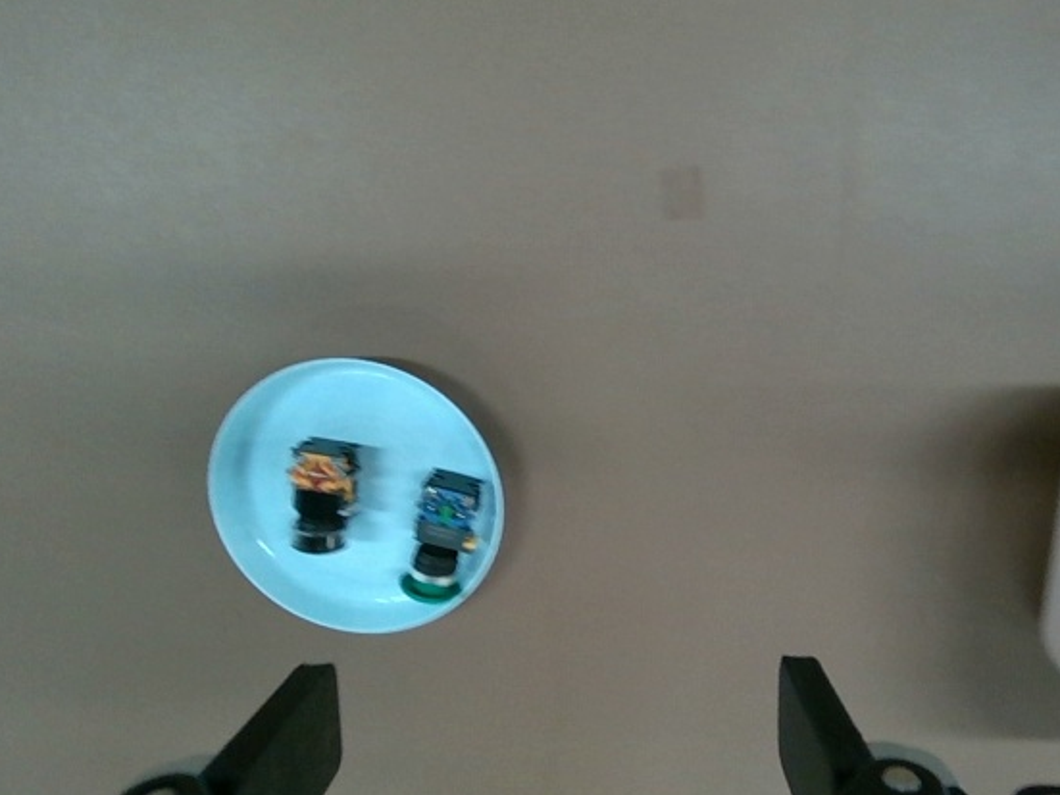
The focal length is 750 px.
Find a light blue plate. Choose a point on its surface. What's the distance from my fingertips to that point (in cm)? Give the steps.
Where the fingertips would meet: pixel (565, 676), depth ≈ 16.4 cm
Light blue plate: pixel (410, 430), depth ≈ 47.1 cm
Ahead = object depth − fingertip depth = 47.1 − 16.4 = 30.7 cm
Right of the fingertips ≈ -11.7 cm
Down from the fingertips ≈ -4.0 cm
Total distance = √(ahead² + right² + down²) = √(30.7² + (-11.7)² + (-4.0)²) = 33.1 cm
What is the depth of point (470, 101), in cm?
42.4
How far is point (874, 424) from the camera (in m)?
0.47
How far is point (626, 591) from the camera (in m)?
0.50
